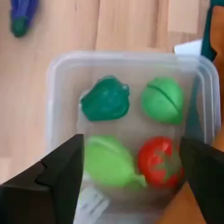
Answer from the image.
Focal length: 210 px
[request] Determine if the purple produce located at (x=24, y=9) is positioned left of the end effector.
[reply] yes
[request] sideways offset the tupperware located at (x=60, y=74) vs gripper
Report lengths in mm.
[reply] left: 60
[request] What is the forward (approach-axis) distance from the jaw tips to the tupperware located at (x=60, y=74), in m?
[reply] 0.114
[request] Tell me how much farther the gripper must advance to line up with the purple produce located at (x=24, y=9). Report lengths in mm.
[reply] 180
